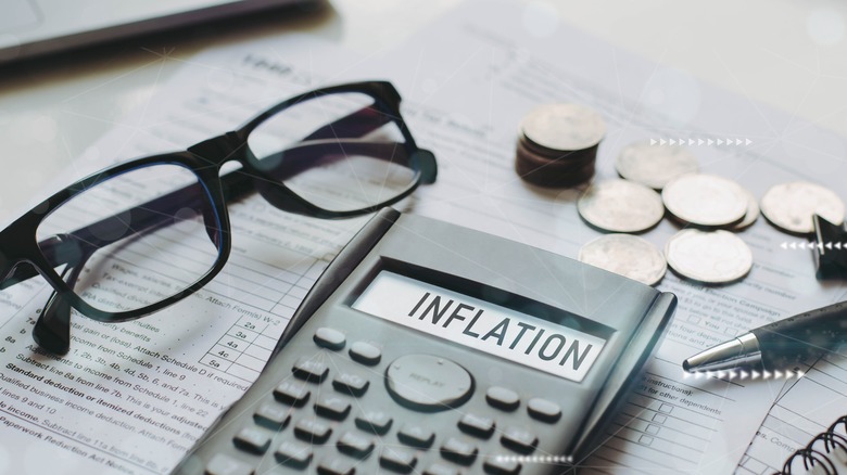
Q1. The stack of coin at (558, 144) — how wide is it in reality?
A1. ~0.027 m.

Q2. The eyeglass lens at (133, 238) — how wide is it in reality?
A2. ~0.050 m.

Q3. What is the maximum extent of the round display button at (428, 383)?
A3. ~0.021 m.

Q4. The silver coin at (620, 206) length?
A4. ~0.026 m.

